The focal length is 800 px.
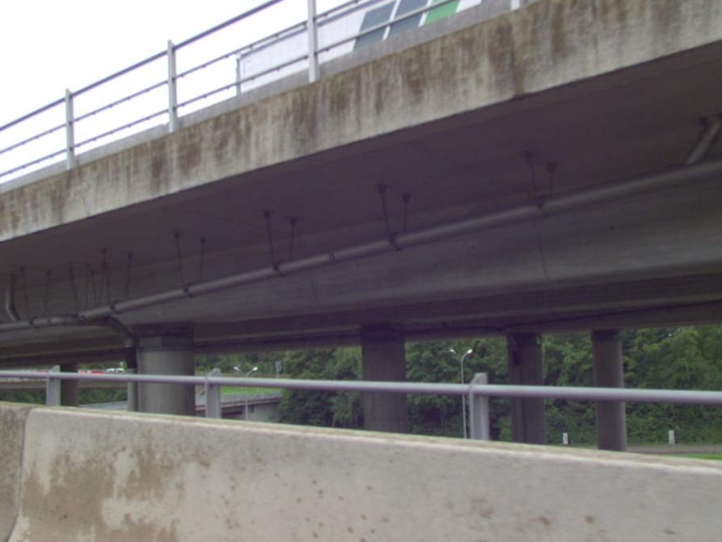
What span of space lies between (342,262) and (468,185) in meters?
1.85

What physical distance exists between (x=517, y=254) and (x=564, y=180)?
1.22 metres

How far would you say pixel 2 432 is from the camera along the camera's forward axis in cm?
7860

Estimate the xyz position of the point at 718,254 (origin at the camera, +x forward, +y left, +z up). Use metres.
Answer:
(8.75, -3.90, 0.17)

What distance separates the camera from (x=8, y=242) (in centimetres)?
1163

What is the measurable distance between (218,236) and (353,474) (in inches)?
2280

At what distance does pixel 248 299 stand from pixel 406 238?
190 inches

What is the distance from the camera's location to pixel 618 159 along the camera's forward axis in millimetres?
8668

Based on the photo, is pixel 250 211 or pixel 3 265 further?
pixel 3 265

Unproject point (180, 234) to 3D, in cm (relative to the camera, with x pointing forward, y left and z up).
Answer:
(1211, 271, 53)

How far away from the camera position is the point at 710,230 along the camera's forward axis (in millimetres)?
8720

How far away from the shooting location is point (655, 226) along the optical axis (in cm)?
908

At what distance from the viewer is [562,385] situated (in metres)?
3.93

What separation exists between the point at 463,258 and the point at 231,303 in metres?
4.80

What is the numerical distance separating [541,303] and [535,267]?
823 cm

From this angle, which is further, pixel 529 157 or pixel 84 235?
pixel 84 235

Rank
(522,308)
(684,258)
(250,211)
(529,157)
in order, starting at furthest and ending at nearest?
(522,308) → (250,211) → (684,258) → (529,157)

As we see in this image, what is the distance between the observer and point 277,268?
1290cm

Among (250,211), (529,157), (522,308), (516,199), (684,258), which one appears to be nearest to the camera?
(529,157)

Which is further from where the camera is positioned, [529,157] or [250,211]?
[250,211]

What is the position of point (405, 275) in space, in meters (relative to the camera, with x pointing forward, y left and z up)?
(11.42, -0.63, -0.06)

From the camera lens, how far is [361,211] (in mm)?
10946

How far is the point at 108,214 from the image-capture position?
10.0 meters
